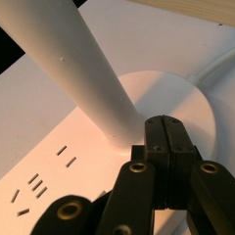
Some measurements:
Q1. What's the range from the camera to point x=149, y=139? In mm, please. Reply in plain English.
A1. Relative to the camera, point x=149, y=139 sits at a depth of 81 millimeters.

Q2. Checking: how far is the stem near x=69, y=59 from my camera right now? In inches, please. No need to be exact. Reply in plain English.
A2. The z-distance from the camera to the stem near x=69, y=59 is 3 inches.

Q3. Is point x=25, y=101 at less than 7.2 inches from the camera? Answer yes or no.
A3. no

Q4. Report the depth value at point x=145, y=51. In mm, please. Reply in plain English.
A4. Looking through the camera, point x=145, y=51 is about 212 millimeters away.

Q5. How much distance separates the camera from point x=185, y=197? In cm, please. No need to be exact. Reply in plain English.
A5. From where the picture was taken, point x=185, y=197 is about 8 centimeters away.

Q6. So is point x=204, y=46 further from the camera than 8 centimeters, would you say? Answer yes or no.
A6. yes

